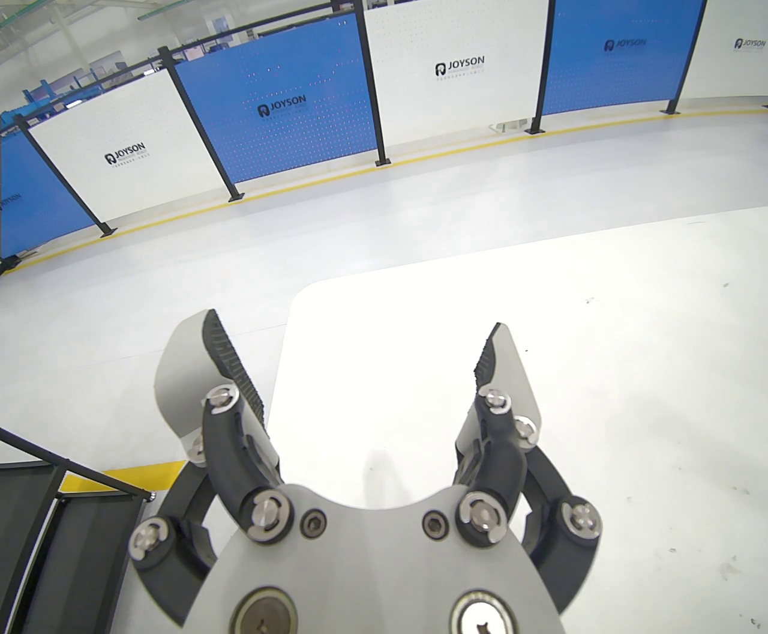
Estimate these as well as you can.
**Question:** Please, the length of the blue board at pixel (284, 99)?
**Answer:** 1.28 meters.

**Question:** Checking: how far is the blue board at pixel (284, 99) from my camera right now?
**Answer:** 2.08 meters.

